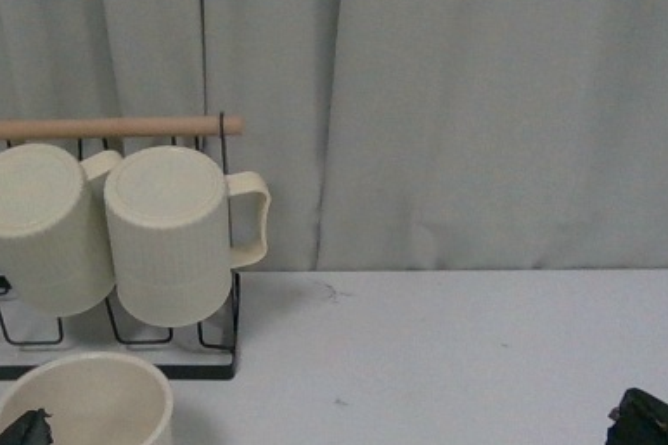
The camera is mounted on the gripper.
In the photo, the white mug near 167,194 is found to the left of the gripper.
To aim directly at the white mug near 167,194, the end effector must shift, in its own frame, down.
